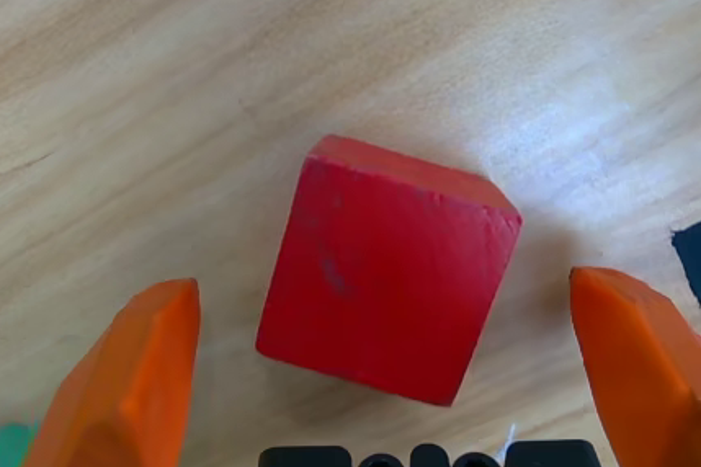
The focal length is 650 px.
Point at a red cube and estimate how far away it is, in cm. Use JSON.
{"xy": [397, 240], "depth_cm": 11.5}
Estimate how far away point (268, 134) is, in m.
0.15
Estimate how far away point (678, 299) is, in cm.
15.4
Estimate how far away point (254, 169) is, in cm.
15.4
